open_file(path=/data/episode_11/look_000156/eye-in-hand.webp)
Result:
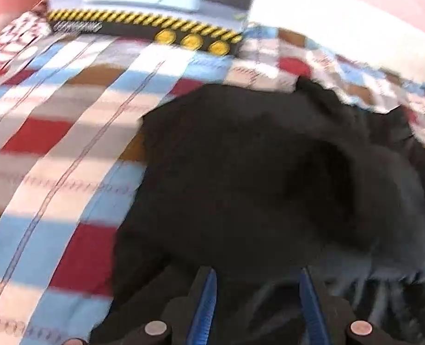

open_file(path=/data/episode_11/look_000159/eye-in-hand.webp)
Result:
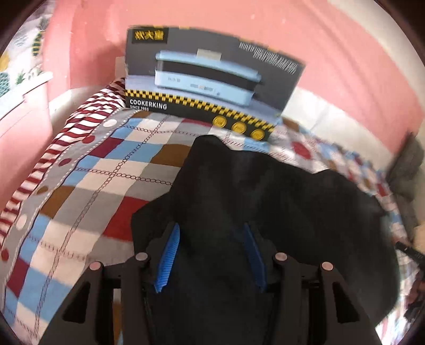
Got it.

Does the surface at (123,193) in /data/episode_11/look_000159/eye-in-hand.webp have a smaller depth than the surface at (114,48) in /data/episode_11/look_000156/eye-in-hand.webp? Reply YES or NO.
YES

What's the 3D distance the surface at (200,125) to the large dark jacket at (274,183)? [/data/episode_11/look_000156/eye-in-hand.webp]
8.6cm

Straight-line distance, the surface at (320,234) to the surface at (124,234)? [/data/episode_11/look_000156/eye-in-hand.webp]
15.0cm

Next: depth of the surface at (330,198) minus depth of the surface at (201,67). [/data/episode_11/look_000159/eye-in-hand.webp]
-12.0cm

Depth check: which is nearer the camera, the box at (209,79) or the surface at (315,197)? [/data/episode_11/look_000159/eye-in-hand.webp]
the surface at (315,197)

